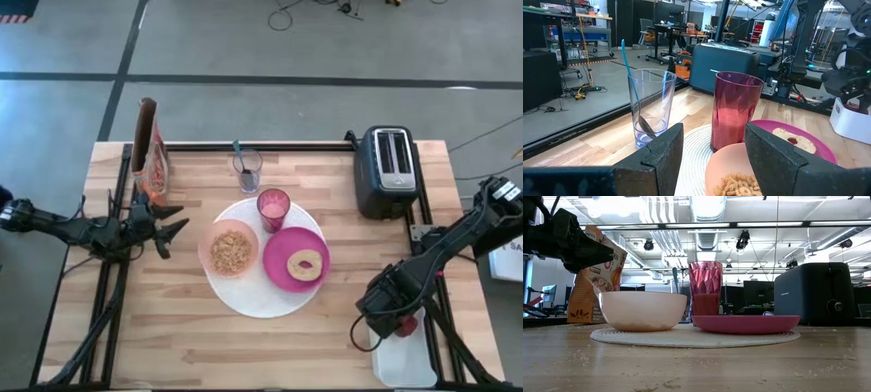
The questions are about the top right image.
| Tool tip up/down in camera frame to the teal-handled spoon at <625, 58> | Up |
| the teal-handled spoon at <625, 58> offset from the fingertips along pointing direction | 0.205 m |
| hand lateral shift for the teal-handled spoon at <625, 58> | 0.134 m to the left |
